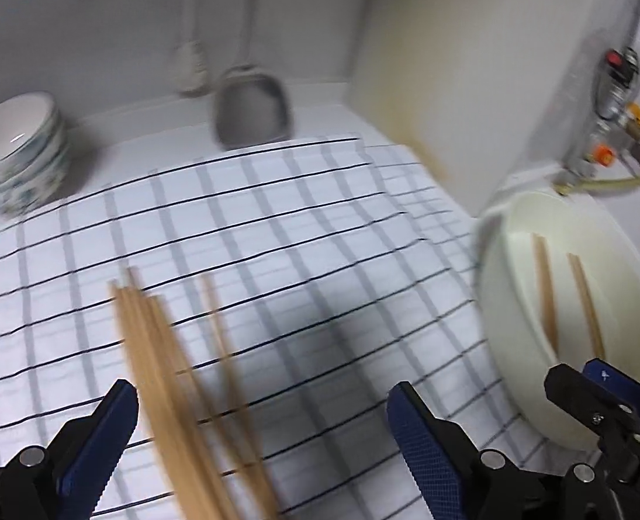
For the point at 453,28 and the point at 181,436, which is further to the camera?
the point at 453,28

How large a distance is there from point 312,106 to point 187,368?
424 mm

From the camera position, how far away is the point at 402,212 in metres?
0.38

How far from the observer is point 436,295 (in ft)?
1.06

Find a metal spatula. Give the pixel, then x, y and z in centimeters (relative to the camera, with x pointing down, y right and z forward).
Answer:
(252, 110), at (-16.1, -6.8, 35.7)

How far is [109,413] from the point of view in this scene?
0.08 meters

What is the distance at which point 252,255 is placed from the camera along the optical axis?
0.31 metres

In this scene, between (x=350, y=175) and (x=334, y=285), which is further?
(x=350, y=175)

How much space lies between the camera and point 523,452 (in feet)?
0.80

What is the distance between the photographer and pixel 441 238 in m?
0.38

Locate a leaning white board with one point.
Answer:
(467, 44)

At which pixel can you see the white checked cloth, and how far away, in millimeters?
(28, 319), 216 millimeters

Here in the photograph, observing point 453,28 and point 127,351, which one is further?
point 453,28

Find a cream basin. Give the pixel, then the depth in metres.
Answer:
(508, 260), 0.269 metres

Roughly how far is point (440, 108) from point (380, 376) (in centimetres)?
32.7

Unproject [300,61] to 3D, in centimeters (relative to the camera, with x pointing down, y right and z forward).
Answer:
(-27.8, -1.7, 44.8)

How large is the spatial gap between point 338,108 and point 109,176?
1.147ft

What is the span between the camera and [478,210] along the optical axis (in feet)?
1.36

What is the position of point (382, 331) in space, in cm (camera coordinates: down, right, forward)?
(5.8, 5.3, 29.0)

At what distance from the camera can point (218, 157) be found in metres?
0.34

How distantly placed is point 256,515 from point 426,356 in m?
0.18
